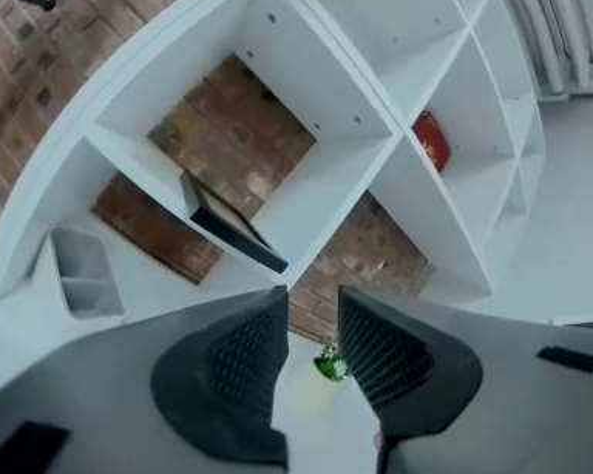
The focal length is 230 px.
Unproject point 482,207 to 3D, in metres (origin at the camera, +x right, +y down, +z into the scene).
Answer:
(0.501, -0.055, 0.526)

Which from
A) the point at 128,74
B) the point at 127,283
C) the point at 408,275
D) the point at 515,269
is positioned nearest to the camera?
the point at 128,74

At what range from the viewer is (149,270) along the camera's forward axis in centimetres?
43.9

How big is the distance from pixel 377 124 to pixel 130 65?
30.4 cm

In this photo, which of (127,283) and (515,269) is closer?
(127,283)

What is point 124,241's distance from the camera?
0.41m

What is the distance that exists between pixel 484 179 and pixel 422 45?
1.376ft

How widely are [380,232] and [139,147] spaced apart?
27.87 inches

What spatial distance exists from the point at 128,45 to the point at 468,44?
23.97 inches

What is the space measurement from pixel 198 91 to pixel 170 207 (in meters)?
0.37

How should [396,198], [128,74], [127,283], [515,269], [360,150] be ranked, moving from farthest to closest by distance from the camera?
1. [515,269]
2. [396,198]
3. [127,283]
4. [360,150]
5. [128,74]

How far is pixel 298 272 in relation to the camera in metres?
0.29

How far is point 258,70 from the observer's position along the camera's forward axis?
14.25 inches

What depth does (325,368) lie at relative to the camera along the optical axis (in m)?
0.53

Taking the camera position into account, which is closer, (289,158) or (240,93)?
(240,93)

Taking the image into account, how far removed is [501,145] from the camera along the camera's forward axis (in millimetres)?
493

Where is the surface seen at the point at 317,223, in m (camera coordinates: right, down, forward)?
(0.027, -0.018, 0.305)

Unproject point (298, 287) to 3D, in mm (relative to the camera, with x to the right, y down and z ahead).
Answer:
(6, 150, 699)

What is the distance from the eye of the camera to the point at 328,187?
0.33m

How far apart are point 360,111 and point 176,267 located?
0.52 m

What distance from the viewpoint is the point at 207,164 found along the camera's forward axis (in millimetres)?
490

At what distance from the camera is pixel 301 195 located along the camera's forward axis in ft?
1.25

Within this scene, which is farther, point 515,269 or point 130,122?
point 515,269
